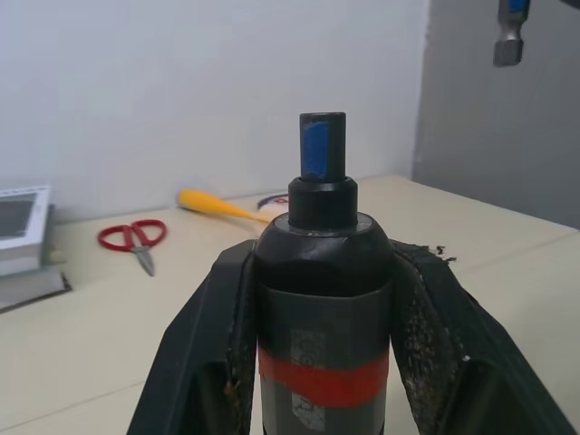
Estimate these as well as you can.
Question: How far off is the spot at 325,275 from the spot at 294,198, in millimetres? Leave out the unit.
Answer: 20

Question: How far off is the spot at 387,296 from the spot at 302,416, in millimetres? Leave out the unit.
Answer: 36

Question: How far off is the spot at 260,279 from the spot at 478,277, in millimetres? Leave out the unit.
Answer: 371

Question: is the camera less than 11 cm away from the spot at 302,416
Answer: yes

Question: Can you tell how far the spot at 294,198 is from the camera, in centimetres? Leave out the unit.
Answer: 8.4

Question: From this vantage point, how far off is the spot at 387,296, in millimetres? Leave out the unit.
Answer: 82

